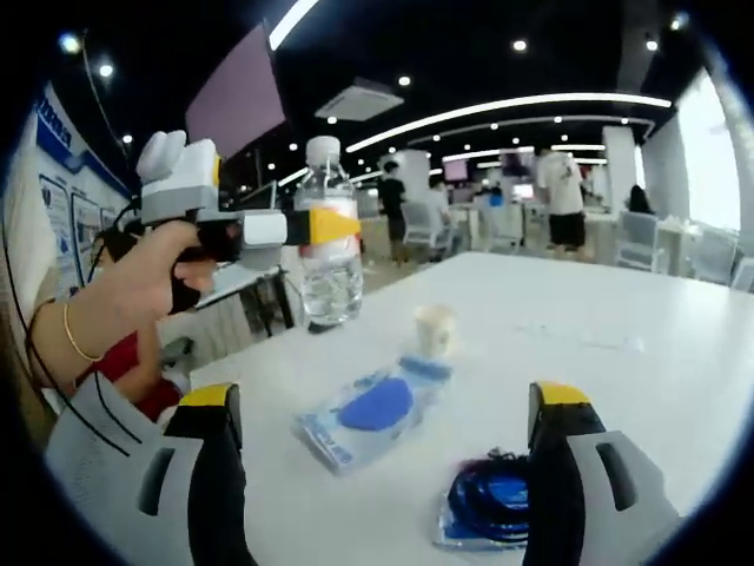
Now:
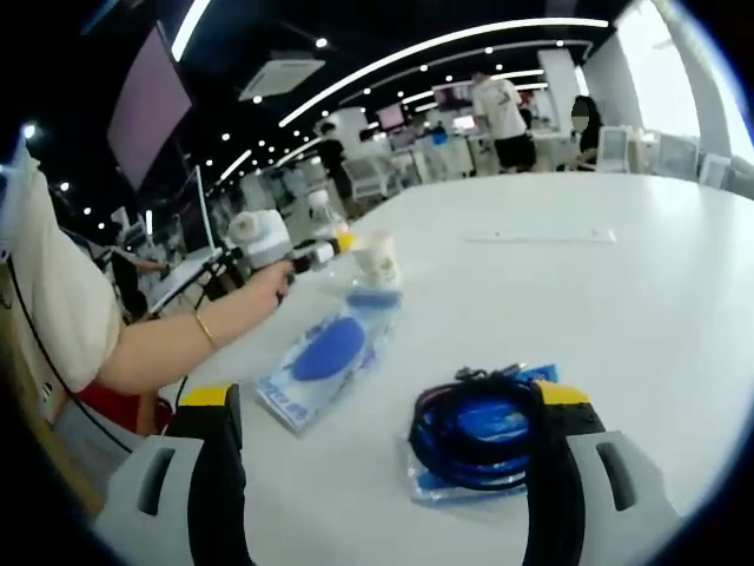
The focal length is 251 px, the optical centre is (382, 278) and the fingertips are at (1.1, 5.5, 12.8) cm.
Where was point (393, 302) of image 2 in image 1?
[443, 376]
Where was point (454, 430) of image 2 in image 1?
[484, 495]
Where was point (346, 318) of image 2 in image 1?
[397, 380]
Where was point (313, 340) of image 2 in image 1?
[364, 392]
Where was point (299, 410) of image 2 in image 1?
[344, 455]
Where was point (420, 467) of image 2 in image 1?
[449, 520]
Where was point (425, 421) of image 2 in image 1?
[465, 486]
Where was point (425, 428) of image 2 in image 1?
[465, 492]
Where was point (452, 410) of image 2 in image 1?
[485, 479]
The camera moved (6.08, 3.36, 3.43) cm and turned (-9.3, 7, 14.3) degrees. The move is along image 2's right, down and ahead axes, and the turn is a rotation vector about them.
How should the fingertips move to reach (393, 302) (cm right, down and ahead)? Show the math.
In image 1: (443, 376)
Lens distortion: too large to triangulate
Estimated depth ≈ 33.3 cm
Right of the camera = (x - centre x) × depth / focal length = (393 - 382) × 33.3 / 251 = 1.5 cm
Down from the camera = (y - centre y) × depth / focal length = (302 - 278) × 33.3 / 251 = 3.2 cm
From the fingertips = (right, down, depth) - fingertips = (1.5, 3.2, 33.3) - (1.1, 5.5, 12.8) = (0.4, -2.3, 20.5) cm
If I closed now, would that point be between the fingertips? no
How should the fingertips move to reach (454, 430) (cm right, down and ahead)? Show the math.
In image 1: (484, 495)
Lens distortion: too large to triangulate
Estimated depth ≈ 13.9 cm
Right of the camera ≈ 4.8 cm
Down from the camera ≈ 10.1 cm
From the fingertips = (right, down, depth) - fingertips = (4.8, 10.1, 13.9) - (1.1, 5.5, 12.8) = (3.7, 4.6, 1.1) cm
If I closed now, would that point be between the fingertips? no
